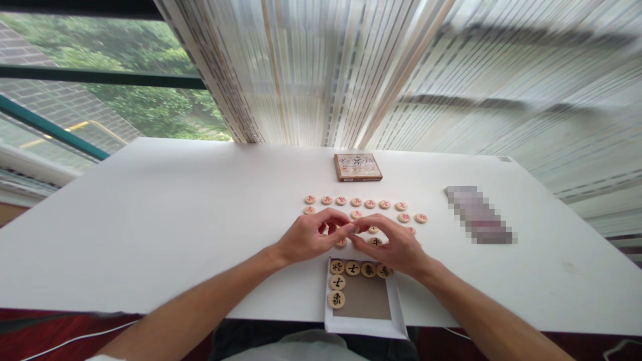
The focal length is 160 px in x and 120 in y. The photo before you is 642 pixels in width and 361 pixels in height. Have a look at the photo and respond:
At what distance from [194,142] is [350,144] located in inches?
19.58

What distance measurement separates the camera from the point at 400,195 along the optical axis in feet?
1.264

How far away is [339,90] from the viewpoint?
35.4 cm

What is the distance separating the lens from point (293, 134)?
1.606ft

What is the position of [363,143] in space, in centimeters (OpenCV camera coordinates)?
(13.0, -14.7, 49.3)

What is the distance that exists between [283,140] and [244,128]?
0.114 meters

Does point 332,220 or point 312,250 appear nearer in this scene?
point 312,250

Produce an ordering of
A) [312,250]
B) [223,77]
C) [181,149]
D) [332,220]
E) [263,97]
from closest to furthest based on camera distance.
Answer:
[312,250]
[332,220]
[223,77]
[263,97]
[181,149]

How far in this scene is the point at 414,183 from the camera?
42.1 centimetres

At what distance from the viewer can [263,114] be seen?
16.93 inches

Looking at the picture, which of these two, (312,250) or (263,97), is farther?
(263,97)

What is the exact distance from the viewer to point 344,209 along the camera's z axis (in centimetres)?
36.0

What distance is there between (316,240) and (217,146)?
19.11 inches

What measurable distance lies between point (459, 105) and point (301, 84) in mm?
412

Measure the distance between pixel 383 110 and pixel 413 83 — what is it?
0.310 feet

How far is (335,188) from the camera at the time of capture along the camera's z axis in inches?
15.65

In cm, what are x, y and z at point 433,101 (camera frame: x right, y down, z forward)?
(28.5, -26.4, 40.2)

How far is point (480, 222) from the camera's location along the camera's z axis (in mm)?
328

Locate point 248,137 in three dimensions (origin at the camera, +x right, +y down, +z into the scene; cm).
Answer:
(-23.0, -17.3, 49.2)

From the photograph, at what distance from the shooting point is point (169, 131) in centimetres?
781.5

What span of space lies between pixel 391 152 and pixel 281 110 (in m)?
0.412

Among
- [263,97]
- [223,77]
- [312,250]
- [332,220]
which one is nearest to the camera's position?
[312,250]
